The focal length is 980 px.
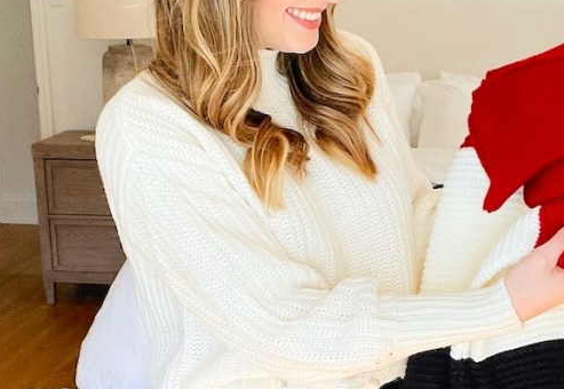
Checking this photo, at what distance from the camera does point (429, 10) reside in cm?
411

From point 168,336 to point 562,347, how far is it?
0.46m

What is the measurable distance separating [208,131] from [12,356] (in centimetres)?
287

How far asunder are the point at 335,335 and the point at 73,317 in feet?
10.8

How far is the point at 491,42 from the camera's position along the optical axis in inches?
160

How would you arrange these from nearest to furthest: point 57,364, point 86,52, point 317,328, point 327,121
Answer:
1. point 317,328
2. point 327,121
3. point 57,364
4. point 86,52

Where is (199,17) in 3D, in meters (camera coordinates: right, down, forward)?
(-0.09, -0.19, 1.09)

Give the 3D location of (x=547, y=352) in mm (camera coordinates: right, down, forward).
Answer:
(308, 184, 1116)

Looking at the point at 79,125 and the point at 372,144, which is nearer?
the point at 372,144

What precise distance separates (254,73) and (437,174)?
7.38 ft

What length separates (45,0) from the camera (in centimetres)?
465

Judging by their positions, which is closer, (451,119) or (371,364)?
(371,364)

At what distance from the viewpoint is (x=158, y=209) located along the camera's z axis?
104 centimetres

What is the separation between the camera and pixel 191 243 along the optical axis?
1034 mm

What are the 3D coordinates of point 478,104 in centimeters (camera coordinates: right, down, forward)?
(23, -10, 115)

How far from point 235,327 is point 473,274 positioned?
1.09ft

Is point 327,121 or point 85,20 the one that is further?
point 85,20

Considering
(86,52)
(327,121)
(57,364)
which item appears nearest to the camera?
(327,121)

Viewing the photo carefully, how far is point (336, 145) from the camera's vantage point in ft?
3.96

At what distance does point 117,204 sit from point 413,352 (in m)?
0.36

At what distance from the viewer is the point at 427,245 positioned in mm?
1278

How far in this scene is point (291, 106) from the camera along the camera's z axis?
1.25 m

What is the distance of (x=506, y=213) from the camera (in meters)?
1.19
